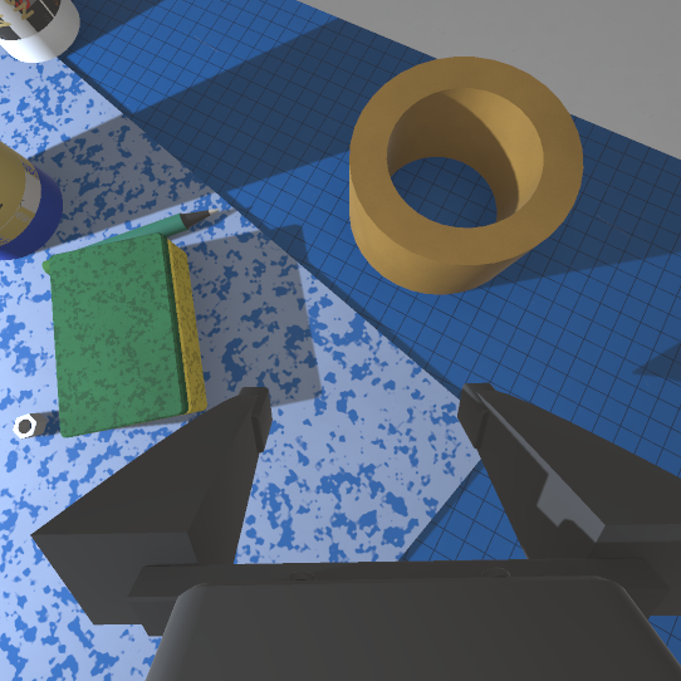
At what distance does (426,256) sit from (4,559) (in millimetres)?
289

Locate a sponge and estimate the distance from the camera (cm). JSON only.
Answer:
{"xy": [125, 336], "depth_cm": 16.2}

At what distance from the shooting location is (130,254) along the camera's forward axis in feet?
0.553

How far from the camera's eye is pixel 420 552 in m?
0.172

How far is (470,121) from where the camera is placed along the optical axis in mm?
175

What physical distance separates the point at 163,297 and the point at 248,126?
5.43 inches

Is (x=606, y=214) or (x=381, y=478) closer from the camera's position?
(x=381, y=478)

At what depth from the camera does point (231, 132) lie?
21.2 cm

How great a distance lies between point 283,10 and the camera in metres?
0.225

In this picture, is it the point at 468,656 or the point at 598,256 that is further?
the point at 598,256

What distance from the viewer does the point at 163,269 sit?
0.167 meters

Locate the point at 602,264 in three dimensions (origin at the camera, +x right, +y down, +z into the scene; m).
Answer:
(0.161, -0.047, 0.192)

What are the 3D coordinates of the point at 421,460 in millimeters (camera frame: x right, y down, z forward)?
(46, 69, 176)

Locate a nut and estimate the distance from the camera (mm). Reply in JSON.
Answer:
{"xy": [25, 429], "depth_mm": 182}

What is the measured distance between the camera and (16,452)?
0.183 meters

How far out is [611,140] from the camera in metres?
0.203

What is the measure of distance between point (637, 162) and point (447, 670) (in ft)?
0.936

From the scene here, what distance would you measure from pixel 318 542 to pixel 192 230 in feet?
0.673

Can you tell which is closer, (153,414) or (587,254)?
(153,414)
